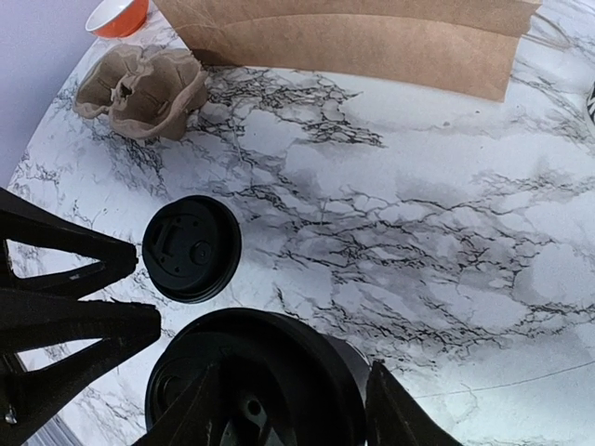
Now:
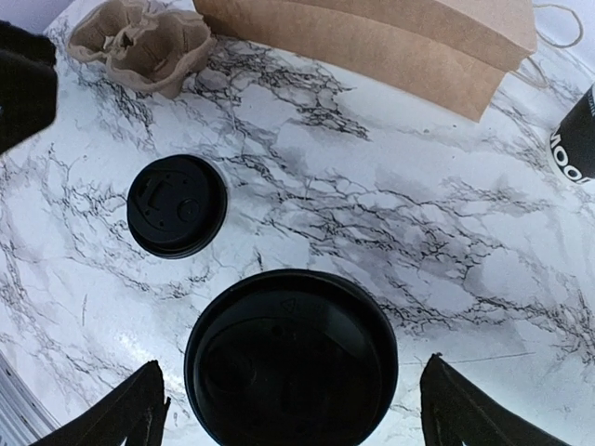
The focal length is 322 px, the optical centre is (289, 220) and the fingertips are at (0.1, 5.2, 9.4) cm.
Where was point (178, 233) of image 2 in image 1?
[193, 278]
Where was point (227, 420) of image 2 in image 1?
out of view
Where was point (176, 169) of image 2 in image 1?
[184, 212]
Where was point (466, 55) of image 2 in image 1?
[469, 28]
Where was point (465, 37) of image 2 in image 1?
[460, 7]
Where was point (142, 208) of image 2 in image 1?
[157, 256]
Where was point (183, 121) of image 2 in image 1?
[191, 160]
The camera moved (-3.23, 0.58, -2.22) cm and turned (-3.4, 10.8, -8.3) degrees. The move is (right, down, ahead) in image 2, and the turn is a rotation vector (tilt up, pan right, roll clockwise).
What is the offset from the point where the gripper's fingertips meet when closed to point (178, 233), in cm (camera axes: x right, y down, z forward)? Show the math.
Same point in image 1: (193, 278)
Lens distortion: small
Without the rotation = (193, 278) rotated by (3.4, -10.8, 8.3) degrees = (117, 242)
Disparity in x = 117 − 178 = -61 px
Pixels from centre = 117 − 289 = -172 px
Depth = (focal length × move right − pixels from centre × move ahead) ÷ disparity = (322 × (-3.23) − (-172) × (-2.22)) ÷ (-61) = (-1040.06 − 381.84) ÷ (-61) = -1421.9 ÷ (-61) = 23.3 cm
Right of the camera ≈ -8.4 cm
Down from the camera ≈ 1.0 cm
From the fingertips = (right, down, depth) − fingertips = (-8.4, 1.0, 23.3) − (0.1, 5.2, 9.4) = (-8.5, -4.2, 13.9) cm
Between the fingers? no
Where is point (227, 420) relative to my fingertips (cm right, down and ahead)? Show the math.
Same point in image 1: out of view, so can't triangulate
Depth by eye ≈ 10.6 cm
Right of the camera ≈ -2.4 cm
Down from the camera ≈ 7.7 cm
From the fingertips = (right, down, depth) − fingertips = (-2.4, 7.7, 10.6) − (0.1, 5.2, 9.4) = (-2.5, 2.5, 1.2) cm
Between the fingers? no
